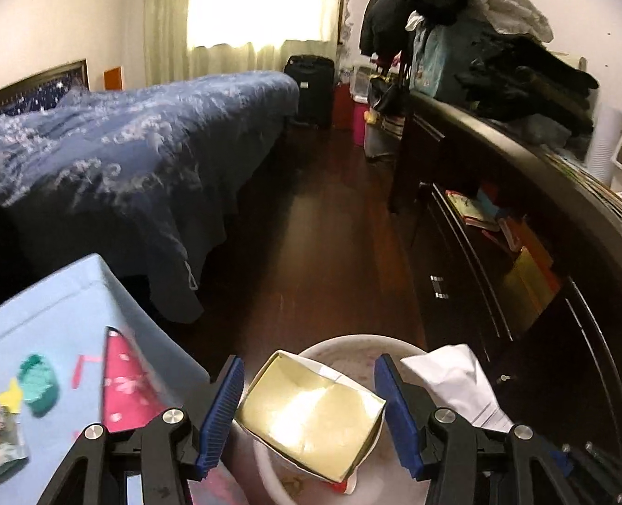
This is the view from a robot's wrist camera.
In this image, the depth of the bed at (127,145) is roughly 40.3 cm.
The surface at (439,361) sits 17.3 cm from the camera.
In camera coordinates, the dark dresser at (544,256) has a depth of 39.3 cm.
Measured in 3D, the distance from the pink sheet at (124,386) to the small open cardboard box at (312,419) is 14.7 cm.
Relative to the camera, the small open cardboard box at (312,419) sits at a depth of 8.7 cm.
